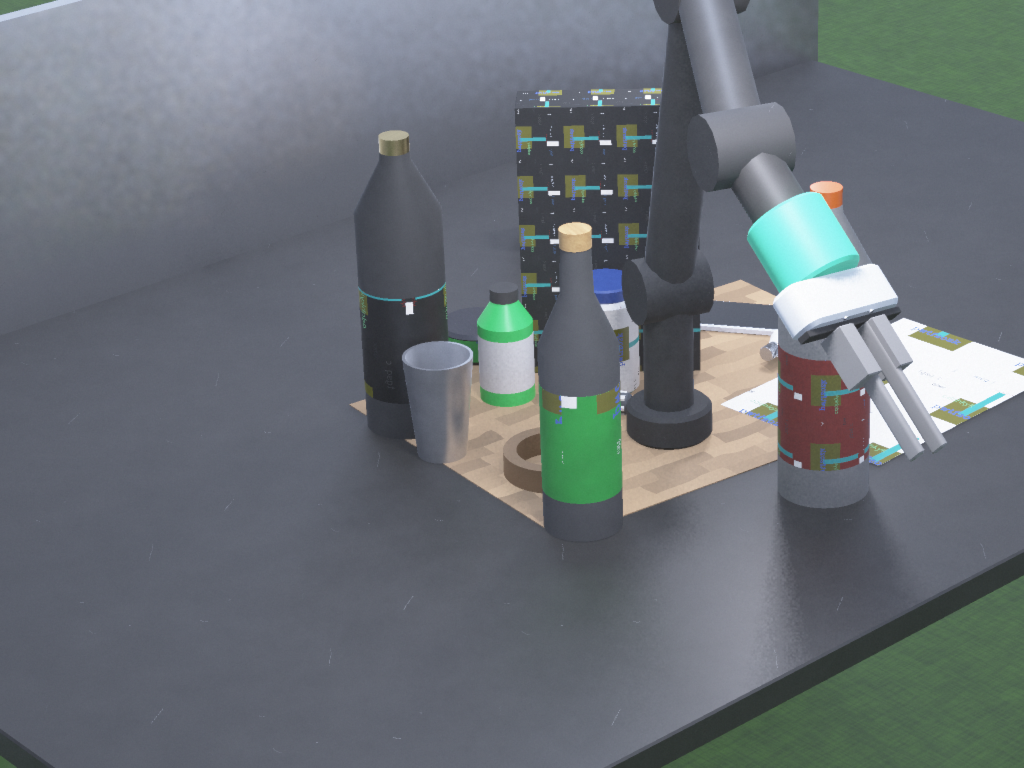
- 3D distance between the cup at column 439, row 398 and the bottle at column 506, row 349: 15 cm
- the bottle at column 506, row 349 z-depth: 288 cm
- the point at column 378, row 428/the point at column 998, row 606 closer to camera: the point at column 378, row 428
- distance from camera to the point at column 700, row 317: 308 cm
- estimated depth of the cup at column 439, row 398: 276 cm
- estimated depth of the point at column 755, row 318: 307 cm
